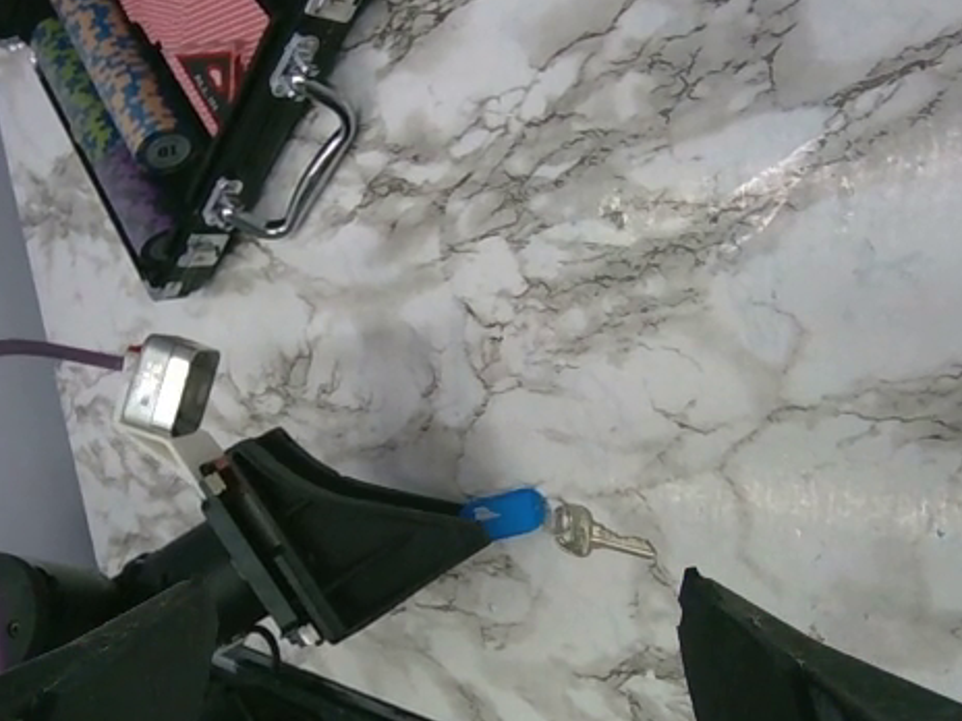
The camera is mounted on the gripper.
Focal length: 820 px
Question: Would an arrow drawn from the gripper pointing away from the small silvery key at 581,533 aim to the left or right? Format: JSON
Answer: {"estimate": "left"}

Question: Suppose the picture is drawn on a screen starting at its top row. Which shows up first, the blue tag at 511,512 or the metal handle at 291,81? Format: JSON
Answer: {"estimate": "the metal handle"}

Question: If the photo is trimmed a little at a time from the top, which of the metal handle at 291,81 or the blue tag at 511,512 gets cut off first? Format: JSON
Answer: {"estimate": "the metal handle"}

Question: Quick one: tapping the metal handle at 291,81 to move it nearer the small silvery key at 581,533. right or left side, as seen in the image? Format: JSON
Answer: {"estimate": "left"}

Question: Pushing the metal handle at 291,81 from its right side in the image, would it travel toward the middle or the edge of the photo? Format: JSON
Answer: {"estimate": "the edge"}

